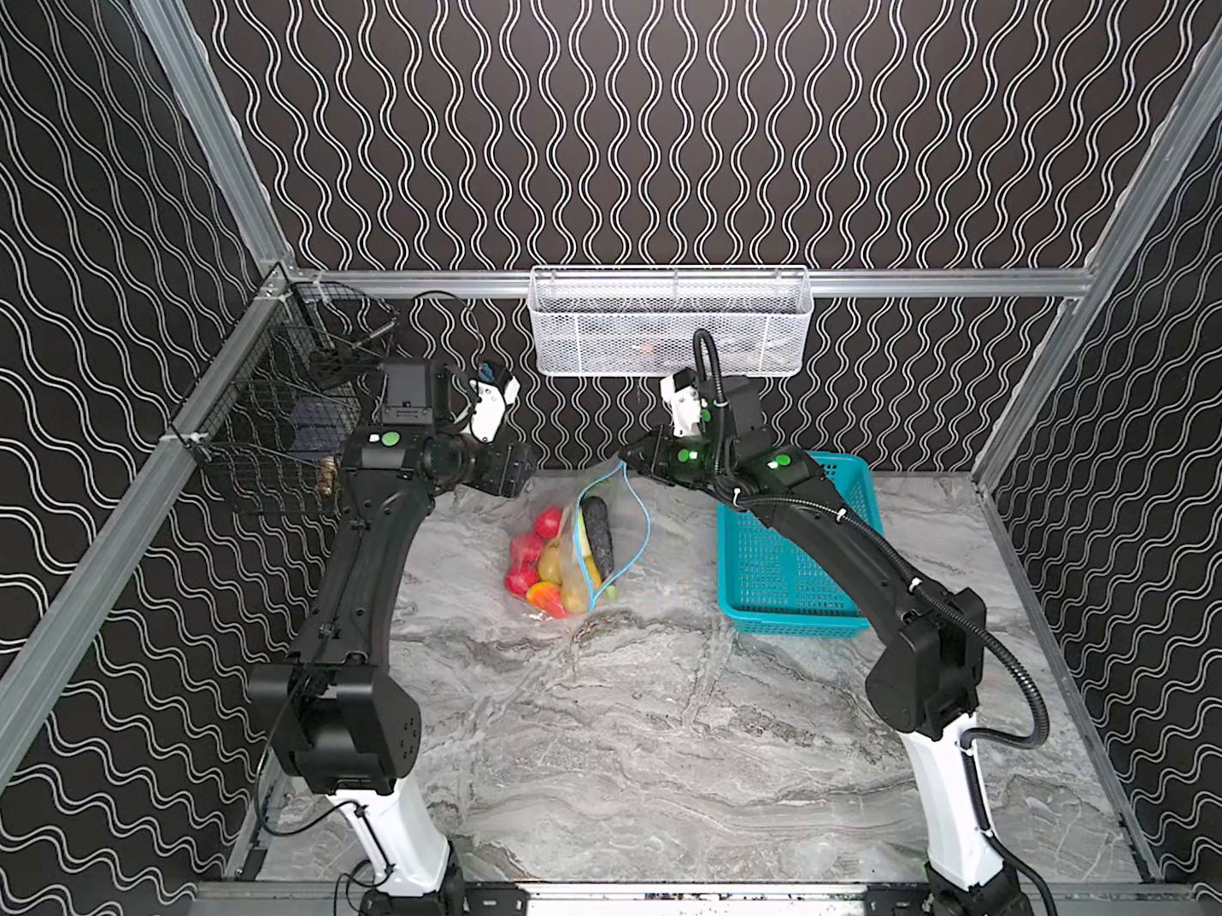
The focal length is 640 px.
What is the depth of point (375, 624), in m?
0.50
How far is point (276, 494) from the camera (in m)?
0.95
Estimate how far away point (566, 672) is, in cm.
97.1
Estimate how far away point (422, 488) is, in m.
0.58
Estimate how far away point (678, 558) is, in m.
1.11
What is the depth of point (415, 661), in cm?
98.1
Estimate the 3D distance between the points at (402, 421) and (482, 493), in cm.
14.1
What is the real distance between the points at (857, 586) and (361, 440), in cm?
47.5
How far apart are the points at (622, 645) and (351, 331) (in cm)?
66.9
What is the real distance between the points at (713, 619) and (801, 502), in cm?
44.1
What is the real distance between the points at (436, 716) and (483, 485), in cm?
38.6
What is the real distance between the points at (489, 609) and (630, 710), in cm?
29.3
